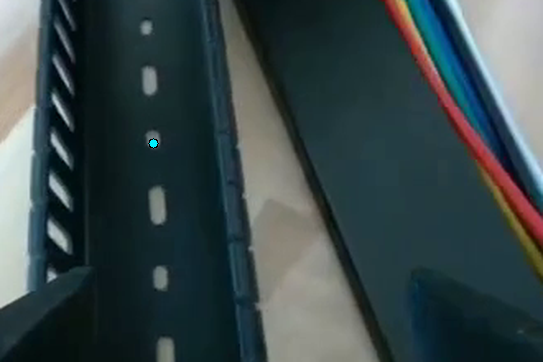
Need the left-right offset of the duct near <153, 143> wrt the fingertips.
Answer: 28 mm to the left
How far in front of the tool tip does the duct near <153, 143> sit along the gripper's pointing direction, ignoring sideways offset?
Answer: 84 mm
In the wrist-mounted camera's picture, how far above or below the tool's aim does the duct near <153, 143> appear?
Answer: 10 mm up
